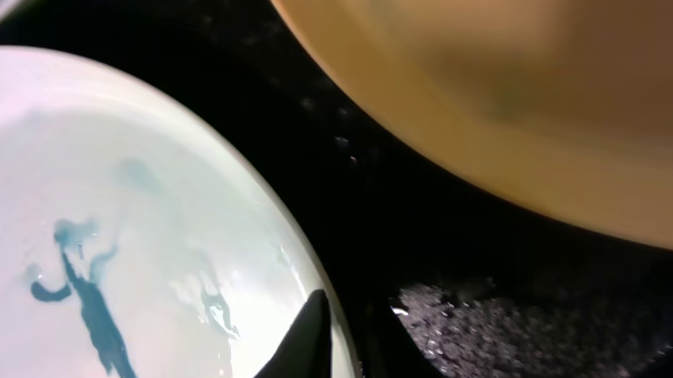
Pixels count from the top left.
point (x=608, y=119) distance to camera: 6.9 cm.
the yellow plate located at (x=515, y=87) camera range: 7.5 cm.
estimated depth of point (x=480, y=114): 7.4 cm.
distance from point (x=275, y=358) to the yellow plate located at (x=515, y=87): 7.1 cm.
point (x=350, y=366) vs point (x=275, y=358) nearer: Point (x=275, y=358).
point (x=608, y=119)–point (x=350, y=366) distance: 8.3 cm.
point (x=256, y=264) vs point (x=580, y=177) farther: Point (x=256, y=264).
